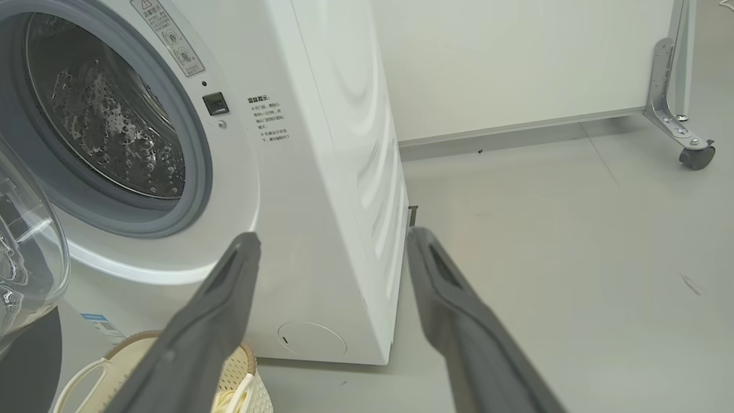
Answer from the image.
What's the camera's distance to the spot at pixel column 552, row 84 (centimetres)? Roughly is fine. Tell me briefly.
Roughly 90cm from the viewpoint.
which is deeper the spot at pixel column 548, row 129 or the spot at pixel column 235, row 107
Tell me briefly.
The spot at pixel column 548, row 129, by depth.
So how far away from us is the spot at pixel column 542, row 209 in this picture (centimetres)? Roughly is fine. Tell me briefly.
About 82cm.
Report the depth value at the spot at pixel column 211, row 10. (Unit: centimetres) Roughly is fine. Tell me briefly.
About 29cm from the camera.
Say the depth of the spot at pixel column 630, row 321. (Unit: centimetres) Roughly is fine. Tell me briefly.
Roughly 59cm.
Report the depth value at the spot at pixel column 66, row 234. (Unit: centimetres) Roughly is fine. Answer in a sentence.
The spot at pixel column 66, row 234 sits about 54cm away.
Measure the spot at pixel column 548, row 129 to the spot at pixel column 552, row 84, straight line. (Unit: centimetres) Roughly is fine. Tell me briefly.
Close to 19cm.
